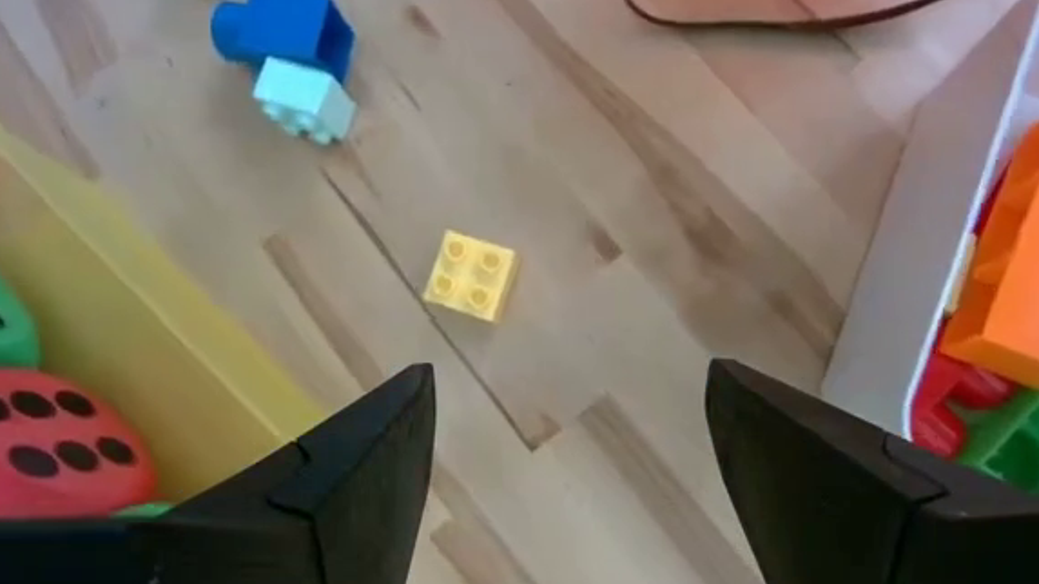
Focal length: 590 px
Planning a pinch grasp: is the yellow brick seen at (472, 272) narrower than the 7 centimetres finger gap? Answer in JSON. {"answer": true}
